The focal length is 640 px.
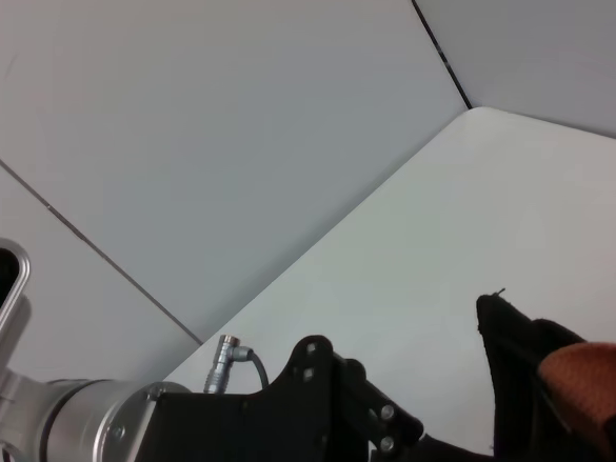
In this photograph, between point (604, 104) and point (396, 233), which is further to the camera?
point (396, 233)

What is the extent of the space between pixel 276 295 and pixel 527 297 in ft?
0.907

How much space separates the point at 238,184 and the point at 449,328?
0.914 feet

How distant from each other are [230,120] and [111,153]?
12.0 cm

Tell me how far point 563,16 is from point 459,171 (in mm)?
183

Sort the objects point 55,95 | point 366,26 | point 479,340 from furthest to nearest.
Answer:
point 366,26 → point 55,95 → point 479,340

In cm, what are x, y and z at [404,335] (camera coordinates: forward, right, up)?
(52.6, 8.0, -8.6)

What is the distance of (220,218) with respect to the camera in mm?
676

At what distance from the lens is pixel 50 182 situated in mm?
597

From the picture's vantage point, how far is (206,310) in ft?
2.327

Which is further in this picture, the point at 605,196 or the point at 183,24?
the point at 183,24

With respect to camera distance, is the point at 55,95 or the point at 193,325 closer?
the point at 55,95

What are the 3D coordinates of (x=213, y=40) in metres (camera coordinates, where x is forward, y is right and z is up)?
(0.612, -0.090, 0.182)

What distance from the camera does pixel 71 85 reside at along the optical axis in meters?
0.575

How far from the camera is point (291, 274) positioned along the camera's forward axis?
68.7 cm

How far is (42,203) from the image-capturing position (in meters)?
0.602

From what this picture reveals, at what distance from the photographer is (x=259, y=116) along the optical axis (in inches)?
25.74

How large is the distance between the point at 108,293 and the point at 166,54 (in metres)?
0.248

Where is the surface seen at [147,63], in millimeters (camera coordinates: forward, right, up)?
(595, -148, 155)

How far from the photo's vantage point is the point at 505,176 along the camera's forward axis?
59.8cm

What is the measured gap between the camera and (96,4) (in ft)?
1.844

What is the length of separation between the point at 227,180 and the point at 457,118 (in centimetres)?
27.2

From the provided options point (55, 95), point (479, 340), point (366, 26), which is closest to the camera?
point (479, 340)
